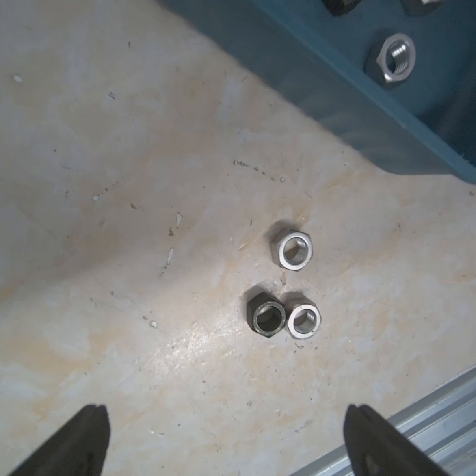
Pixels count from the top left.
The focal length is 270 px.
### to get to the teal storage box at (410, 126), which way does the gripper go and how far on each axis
3.1 inches right, 3.3 inches up and 2.3 inches forward in the gripper frame.

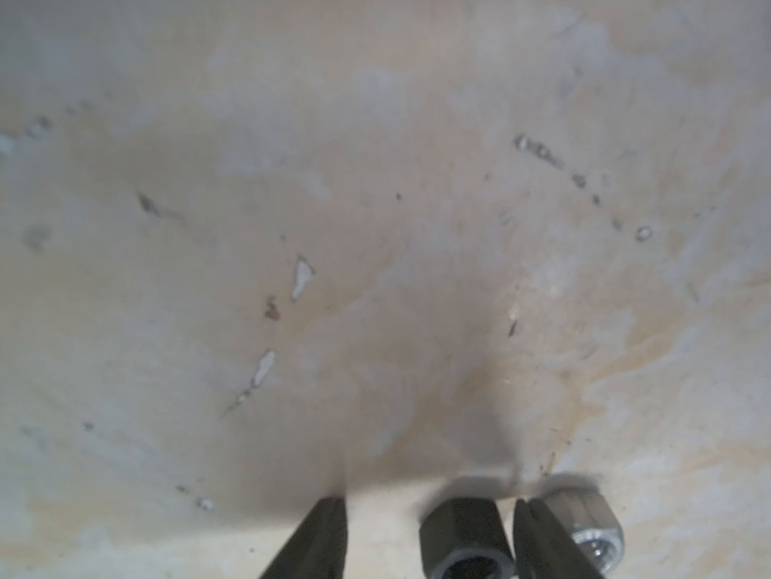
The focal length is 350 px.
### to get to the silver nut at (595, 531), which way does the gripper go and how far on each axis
1.9 inches right, 0.3 inches down and 0.0 inches back in the gripper frame.

